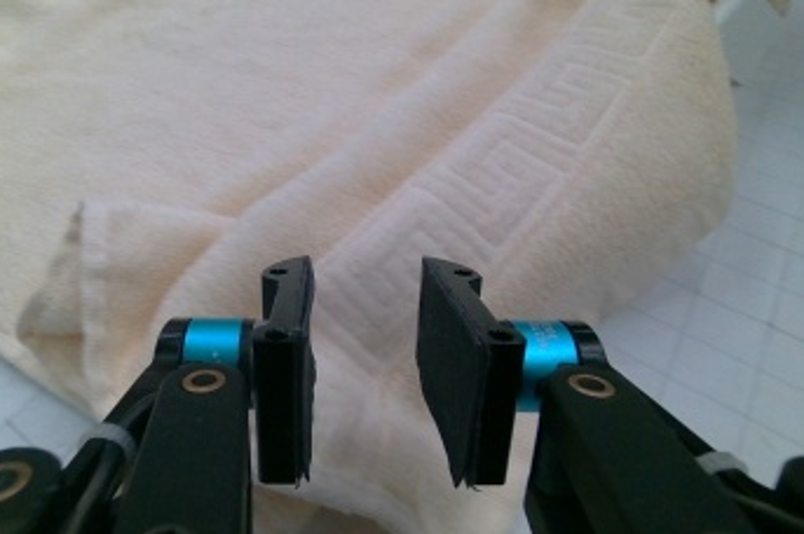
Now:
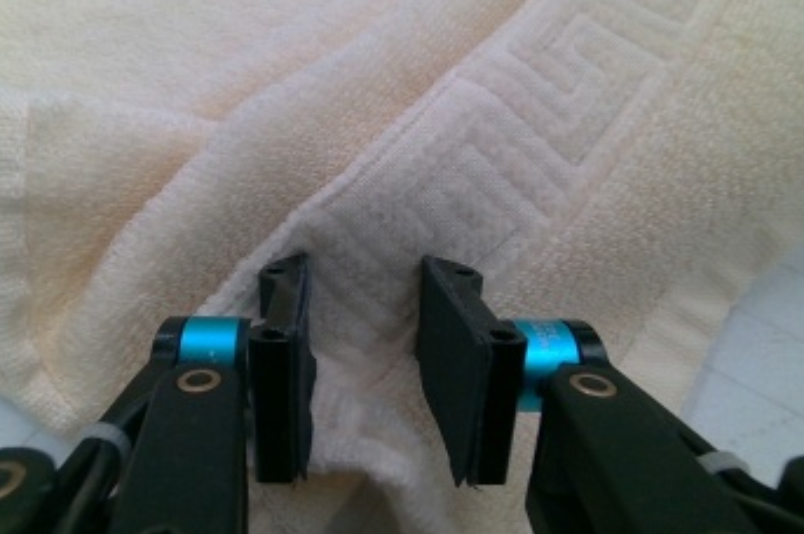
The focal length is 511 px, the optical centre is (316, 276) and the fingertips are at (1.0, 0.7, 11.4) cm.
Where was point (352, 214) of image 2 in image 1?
[339, 274]
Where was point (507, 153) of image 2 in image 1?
[446, 236]
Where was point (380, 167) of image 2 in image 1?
[357, 243]
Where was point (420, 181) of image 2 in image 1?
[386, 253]
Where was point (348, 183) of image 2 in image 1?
[335, 254]
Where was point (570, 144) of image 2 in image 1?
[492, 231]
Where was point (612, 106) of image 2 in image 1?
[524, 204]
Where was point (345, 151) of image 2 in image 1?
[331, 232]
